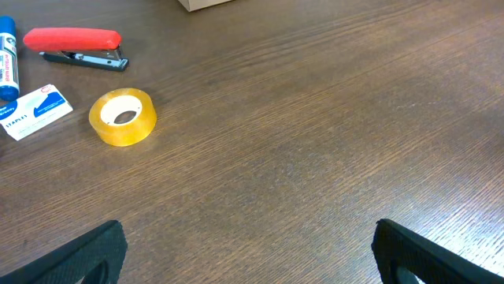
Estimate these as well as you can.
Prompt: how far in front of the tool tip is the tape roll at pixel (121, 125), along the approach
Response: 13.3 centimetres

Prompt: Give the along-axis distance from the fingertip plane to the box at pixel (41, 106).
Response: 15.0 centimetres

